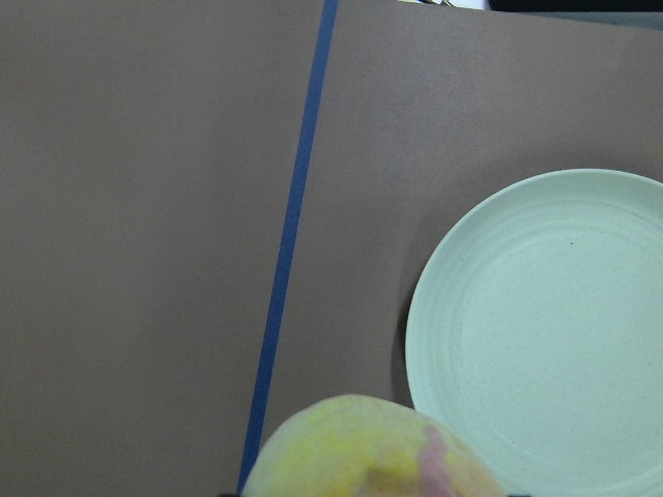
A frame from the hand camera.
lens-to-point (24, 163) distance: 0.337 metres.
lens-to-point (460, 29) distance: 0.338 metres.
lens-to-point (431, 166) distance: 0.330 metres.
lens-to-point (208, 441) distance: 0.323 metres.
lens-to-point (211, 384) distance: 0.325 metres.
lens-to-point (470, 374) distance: 0.316 metres.
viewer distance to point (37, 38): 0.343 metres.
